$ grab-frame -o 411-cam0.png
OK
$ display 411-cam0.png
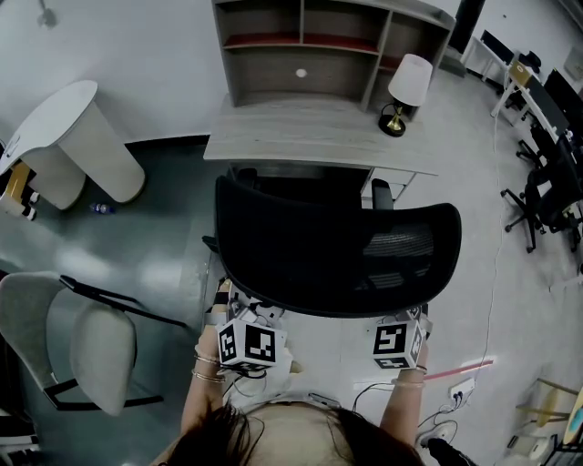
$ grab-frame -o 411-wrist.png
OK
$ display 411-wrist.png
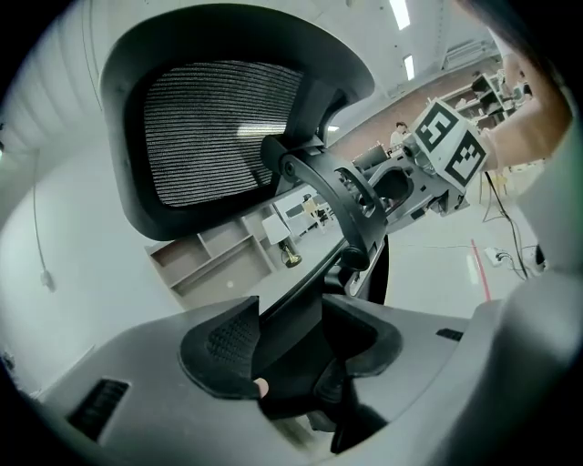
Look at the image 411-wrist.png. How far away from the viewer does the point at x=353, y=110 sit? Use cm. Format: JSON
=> {"value_cm": 329.4}
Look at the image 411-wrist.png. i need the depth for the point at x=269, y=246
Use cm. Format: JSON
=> {"value_cm": 103.4}
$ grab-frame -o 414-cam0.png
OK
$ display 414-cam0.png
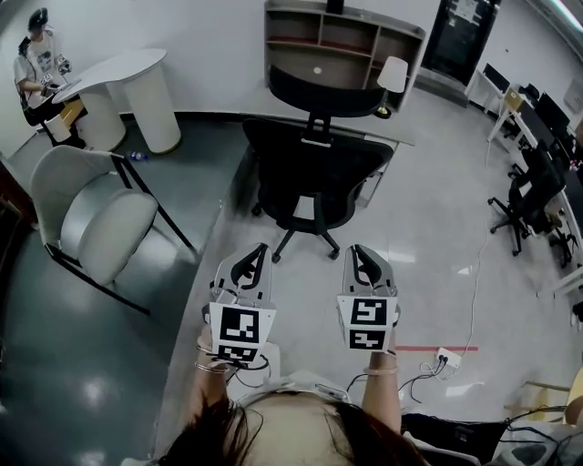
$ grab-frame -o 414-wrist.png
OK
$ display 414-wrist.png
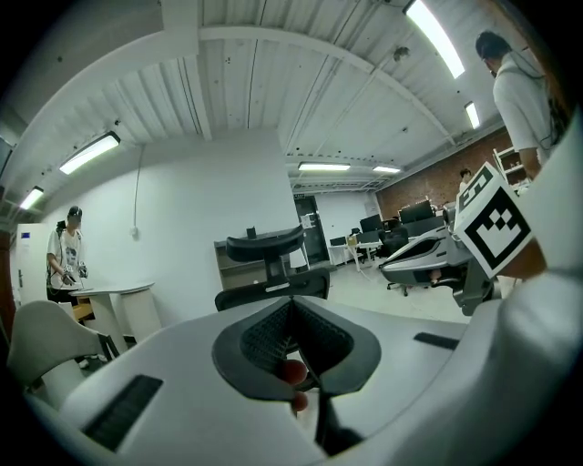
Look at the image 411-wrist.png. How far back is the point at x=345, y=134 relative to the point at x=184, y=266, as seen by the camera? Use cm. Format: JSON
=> {"value_cm": 372.6}
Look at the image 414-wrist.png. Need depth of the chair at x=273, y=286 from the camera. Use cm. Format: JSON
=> {"value_cm": 47.5}
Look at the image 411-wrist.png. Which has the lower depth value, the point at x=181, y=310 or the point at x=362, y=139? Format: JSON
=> {"value": "point at x=181, y=310"}
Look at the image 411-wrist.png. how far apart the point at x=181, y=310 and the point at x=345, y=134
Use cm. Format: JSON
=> {"value_cm": 631.3}
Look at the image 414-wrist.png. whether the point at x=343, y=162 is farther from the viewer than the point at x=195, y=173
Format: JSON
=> {"value": true}
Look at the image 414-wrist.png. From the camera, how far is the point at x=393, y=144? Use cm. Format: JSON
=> {"value_cm": 259.5}
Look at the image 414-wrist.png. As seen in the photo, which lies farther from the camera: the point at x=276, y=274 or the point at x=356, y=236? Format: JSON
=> {"value": "point at x=356, y=236"}
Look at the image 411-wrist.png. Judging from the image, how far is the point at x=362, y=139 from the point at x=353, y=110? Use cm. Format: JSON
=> {"value_cm": 115.4}
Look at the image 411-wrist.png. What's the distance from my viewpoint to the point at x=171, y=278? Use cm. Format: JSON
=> {"value_cm": 65.3}
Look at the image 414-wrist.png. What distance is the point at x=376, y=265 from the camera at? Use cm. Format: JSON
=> {"value_cm": 347.2}
